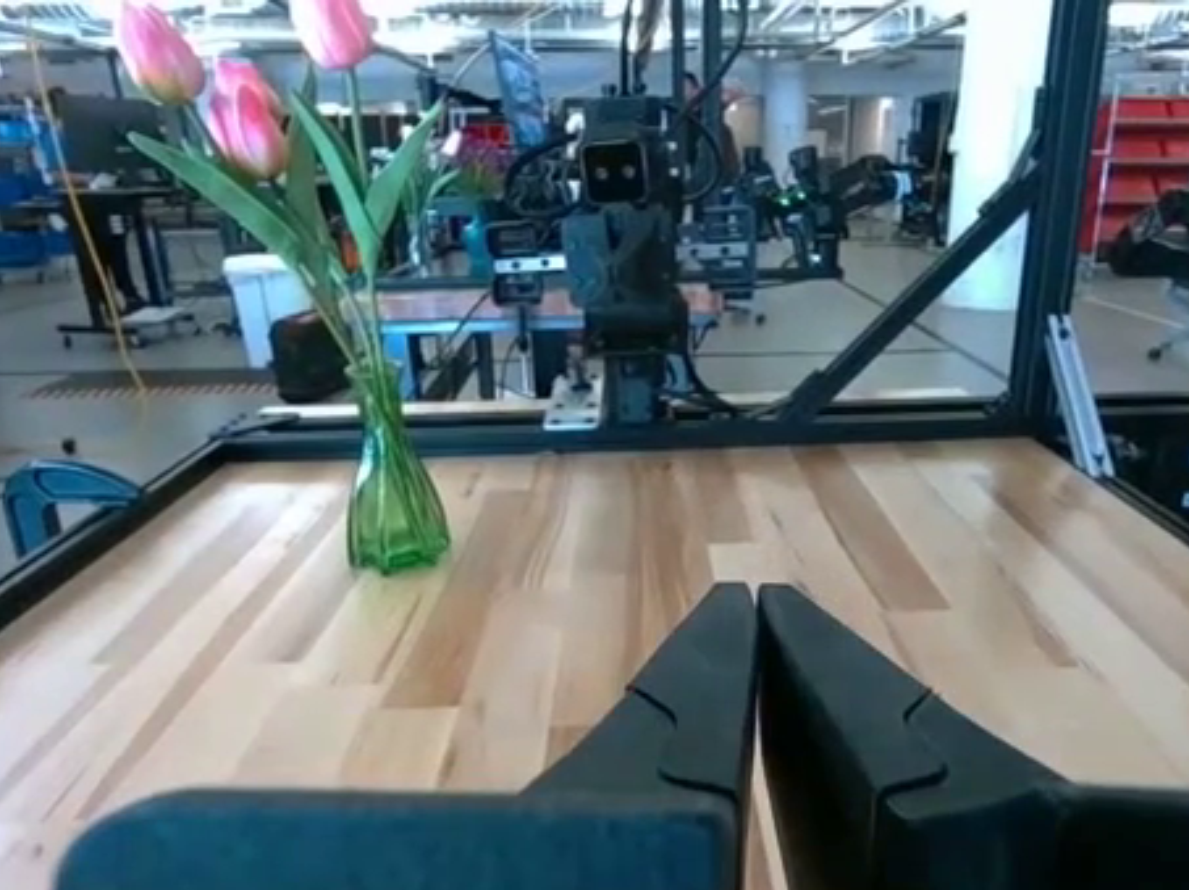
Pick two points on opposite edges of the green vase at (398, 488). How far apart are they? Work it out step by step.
True size: about 10.8 cm
Opposite edges: (398, 397), (398, 568)
Size in the image = 568 - 397 = 171 px
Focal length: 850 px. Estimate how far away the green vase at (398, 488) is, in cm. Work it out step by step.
Distance from the camera = focal length * true size / size in the image = 850 * 10.8 / 171 = 53.7 cm
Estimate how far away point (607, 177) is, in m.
0.57
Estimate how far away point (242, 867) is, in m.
0.04
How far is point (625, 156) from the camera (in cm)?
56.4
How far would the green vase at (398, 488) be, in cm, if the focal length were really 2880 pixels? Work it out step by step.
Distance from the camera = focal length * true size / size in the image = 2880 * 10.8 / 171 = 181.9 cm
